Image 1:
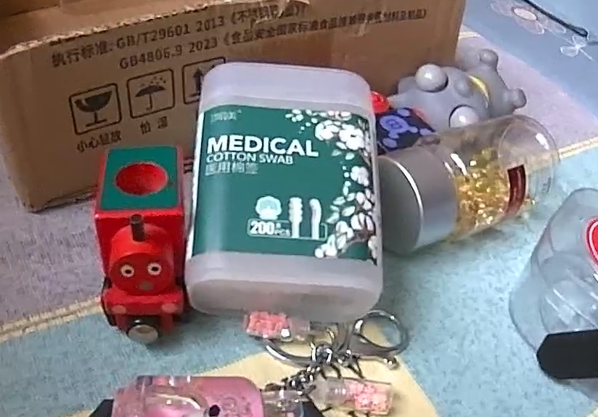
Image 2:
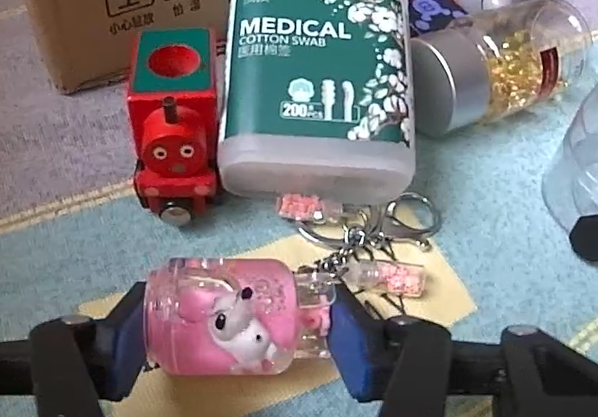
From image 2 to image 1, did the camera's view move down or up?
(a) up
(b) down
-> a
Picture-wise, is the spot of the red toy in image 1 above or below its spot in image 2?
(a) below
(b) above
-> a
